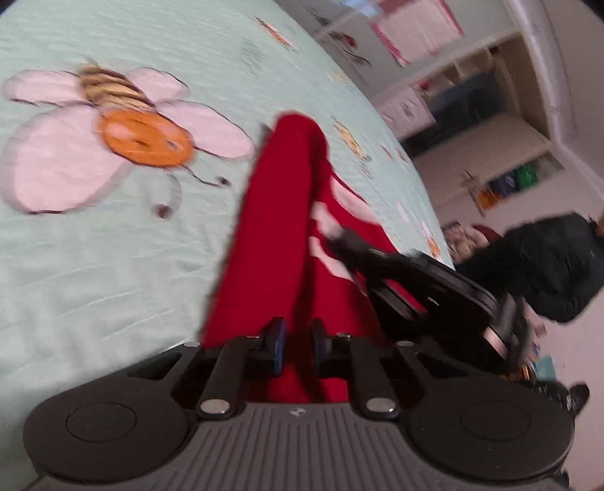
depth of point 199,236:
14.3 centimeters
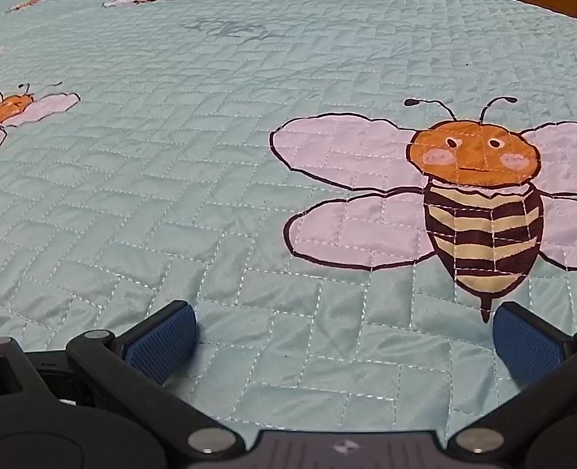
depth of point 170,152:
21.5 centimeters
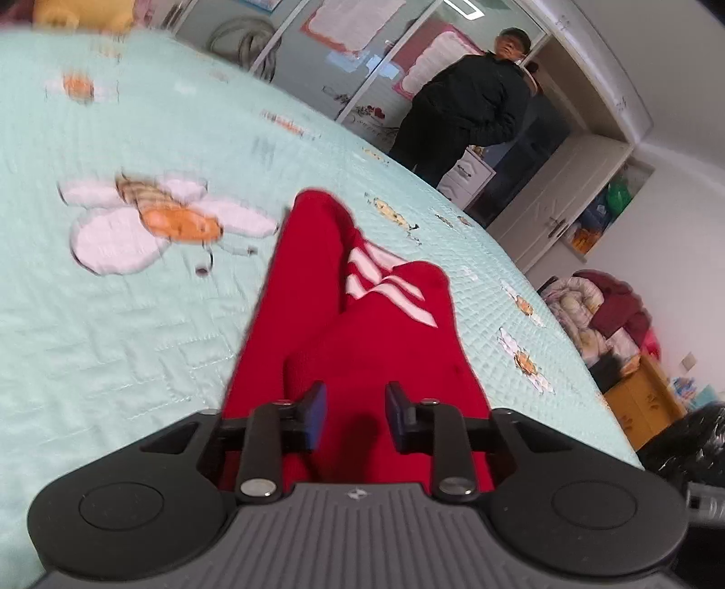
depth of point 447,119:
142.4 centimeters
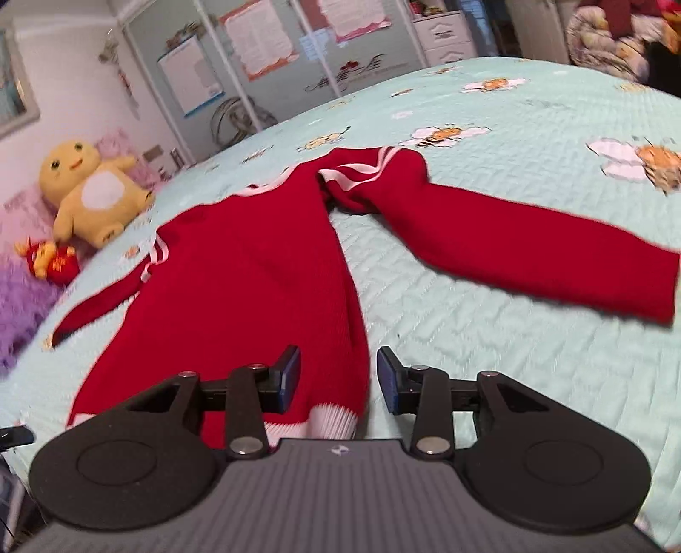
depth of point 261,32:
177.2 centimeters
